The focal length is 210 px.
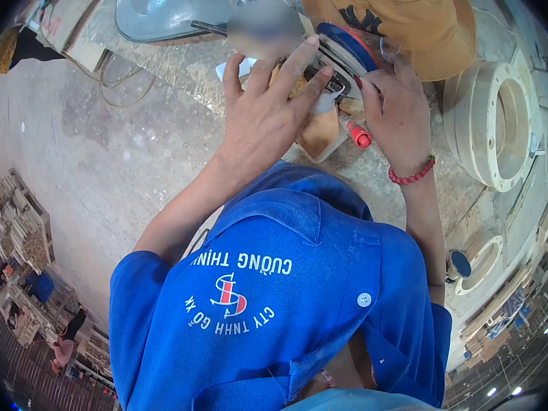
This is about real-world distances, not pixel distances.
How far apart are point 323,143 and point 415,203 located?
16.1 cm

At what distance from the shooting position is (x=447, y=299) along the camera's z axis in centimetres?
61.8

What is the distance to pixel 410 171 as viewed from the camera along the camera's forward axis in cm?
18.4

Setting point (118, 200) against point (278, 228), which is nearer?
point (278, 228)

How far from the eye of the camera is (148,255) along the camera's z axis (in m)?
0.210

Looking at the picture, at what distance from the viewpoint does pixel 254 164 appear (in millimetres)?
221

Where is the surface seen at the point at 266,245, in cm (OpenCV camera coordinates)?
(-0.5, 3.0, 15.7)

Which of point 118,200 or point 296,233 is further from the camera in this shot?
point 118,200

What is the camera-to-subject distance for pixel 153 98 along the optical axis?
1.009m

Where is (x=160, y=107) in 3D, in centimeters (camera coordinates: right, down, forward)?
(-67.9, -59.1, 103.8)

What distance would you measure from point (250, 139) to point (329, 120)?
5.99 inches

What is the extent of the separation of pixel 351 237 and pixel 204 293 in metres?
0.129

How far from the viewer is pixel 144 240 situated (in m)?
0.252

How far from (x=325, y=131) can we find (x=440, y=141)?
0.308 meters

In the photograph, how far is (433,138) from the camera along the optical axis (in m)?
0.347

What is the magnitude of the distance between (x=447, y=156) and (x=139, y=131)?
1.509 metres

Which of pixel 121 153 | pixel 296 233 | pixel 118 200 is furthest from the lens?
pixel 118 200

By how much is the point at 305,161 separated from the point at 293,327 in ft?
0.972

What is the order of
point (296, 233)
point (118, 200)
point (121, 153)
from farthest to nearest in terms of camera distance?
point (118, 200) → point (121, 153) → point (296, 233)

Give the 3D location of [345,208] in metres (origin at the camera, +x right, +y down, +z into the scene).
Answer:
(0.102, 0.004, 0.293)

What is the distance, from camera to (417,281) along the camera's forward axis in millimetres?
164

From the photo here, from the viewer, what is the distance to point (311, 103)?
0.655 feet
